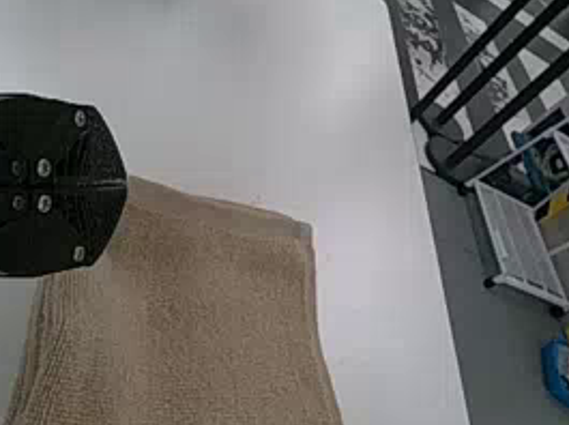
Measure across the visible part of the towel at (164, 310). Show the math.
Real size ≈ 17.8 cm
Edges: (35, 310), (314, 310)
Size in the image = 314 - 35 = 279 px
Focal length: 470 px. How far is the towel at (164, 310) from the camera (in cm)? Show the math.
Distance = focal length · real size / size in the image = 470 · 17.8 / 279 = 30.0 cm
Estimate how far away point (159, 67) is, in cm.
44.9
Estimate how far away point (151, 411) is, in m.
0.250
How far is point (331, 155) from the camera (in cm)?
49.3
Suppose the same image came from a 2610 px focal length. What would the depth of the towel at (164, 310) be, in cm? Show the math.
Distance = focal length · real size / size in the image = 2610 · 17.8 / 279 = 166.5 cm
